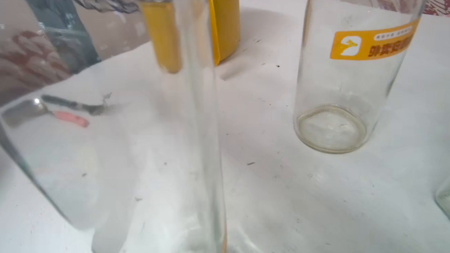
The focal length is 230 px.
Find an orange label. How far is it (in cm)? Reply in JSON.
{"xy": [370, 44], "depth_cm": 15.8}
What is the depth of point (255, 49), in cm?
41.8
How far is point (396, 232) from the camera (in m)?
0.176
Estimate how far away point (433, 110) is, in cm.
24.7
